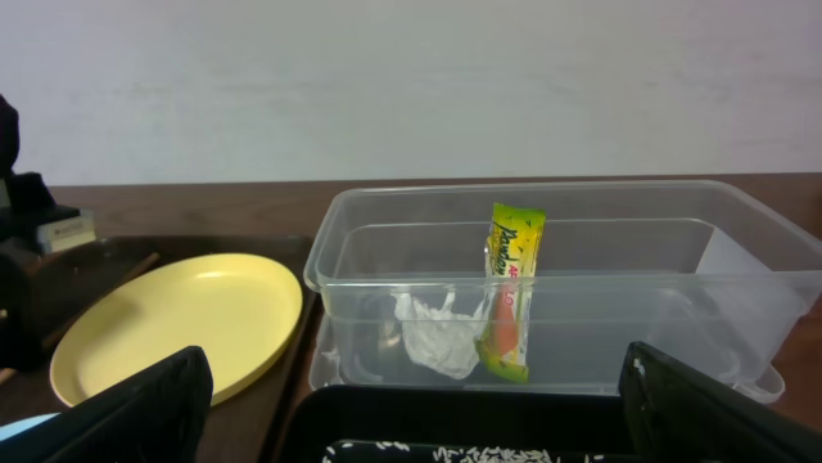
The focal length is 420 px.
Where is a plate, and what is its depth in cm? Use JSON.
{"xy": [181, 315], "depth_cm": 36.8}
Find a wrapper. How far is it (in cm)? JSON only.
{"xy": [514, 290], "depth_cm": 23.8}
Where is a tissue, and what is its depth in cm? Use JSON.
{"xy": [430, 333], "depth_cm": 26.2}
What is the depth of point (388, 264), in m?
0.381
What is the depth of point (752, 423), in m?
0.060
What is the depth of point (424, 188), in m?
0.342
